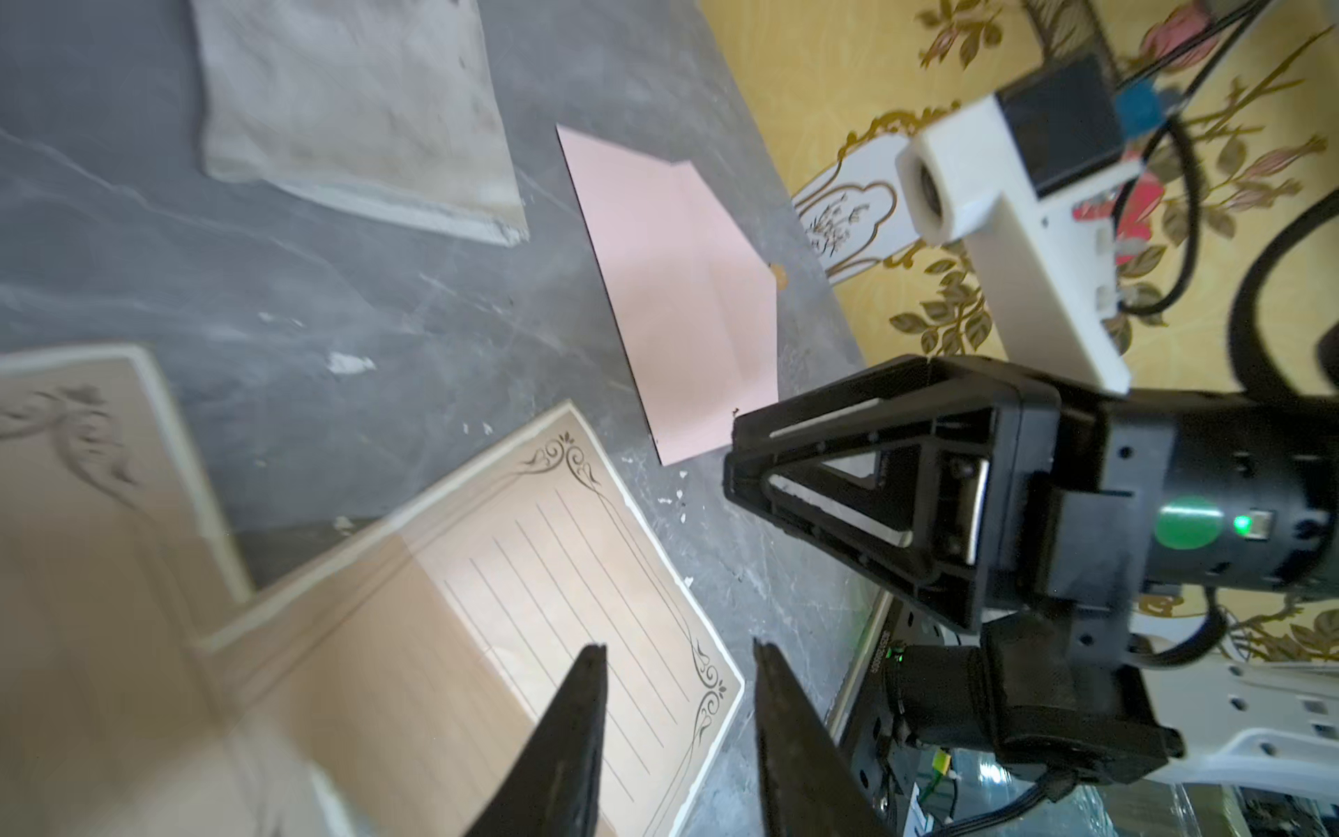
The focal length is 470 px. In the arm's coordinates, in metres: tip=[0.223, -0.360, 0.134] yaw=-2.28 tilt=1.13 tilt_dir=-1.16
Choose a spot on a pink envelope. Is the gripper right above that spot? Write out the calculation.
Pink envelope: pixel (690, 286)
Going straight down, the gripper lands at: (452, 668)
Error right in the picture ≈ 0.123 m
Error up in the picture ≈ 0.242 m
Picture right, in the arm's axes = (cos(yaw), sin(yaw)) = (cos(-2.28), sin(-2.28)) = (-0.651, -0.759)
Picture up, in the arm's axes = (-sin(yaw), cos(yaw)) = (0.759, -0.651)
Move = error right × picture right + error up × picture up = 0.123 × (-0.651, -0.759) + 0.242 × (0.759, -0.651) = (0.104, -0.251) m
New position = tip + move = (0.223, -0.360) + (0.104, -0.251) = (0.327, -0.611) m
Length of the move = √(0.104² + (-0.251)²) = 0.272 m
Lined up (within 0.02 m)? 0.272 ≥ 0.02, so no
